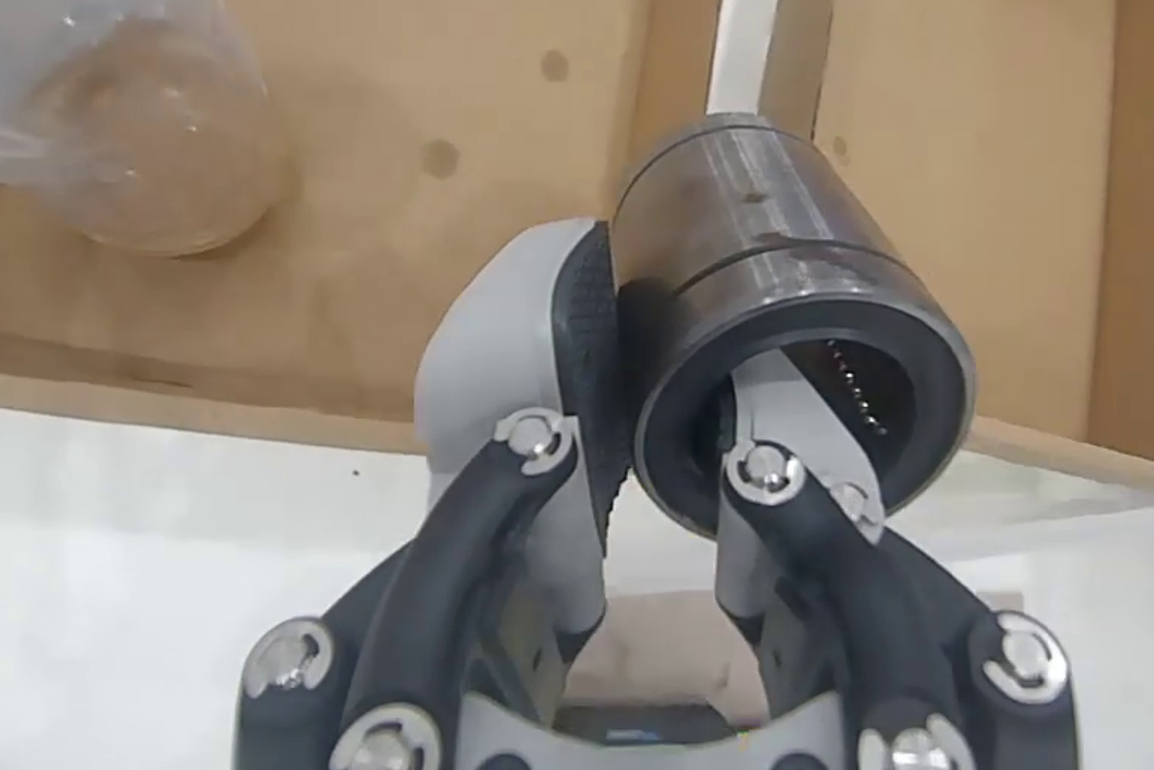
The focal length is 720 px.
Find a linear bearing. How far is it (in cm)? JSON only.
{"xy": [778, 239], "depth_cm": 11.4}
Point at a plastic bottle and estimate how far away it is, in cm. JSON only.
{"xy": [5, 12], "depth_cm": 9.8}
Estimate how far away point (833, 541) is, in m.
0.082
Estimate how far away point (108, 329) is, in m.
0.215
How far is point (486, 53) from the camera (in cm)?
26.6
